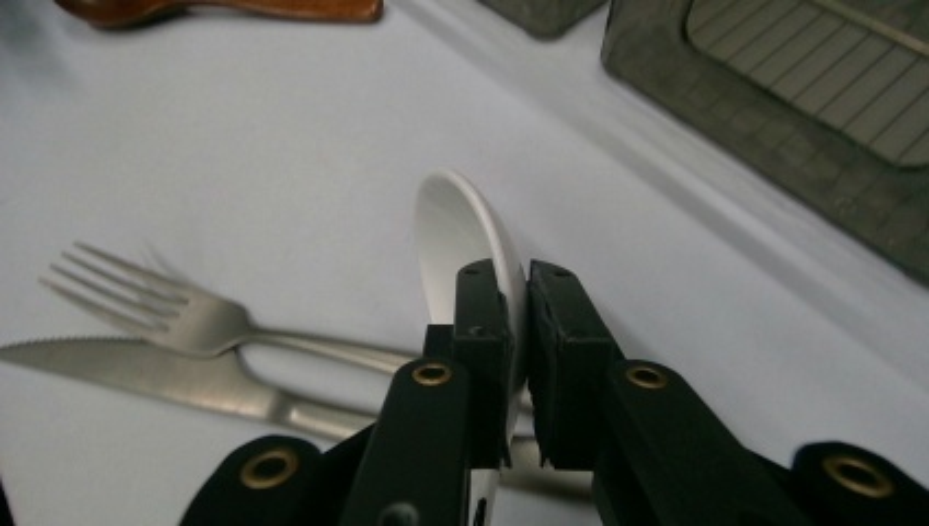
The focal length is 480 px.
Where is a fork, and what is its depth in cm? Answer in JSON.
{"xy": [176, 314], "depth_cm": 17.2}
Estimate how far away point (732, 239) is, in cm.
16.4
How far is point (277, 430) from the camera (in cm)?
14.9
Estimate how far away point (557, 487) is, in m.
0.132
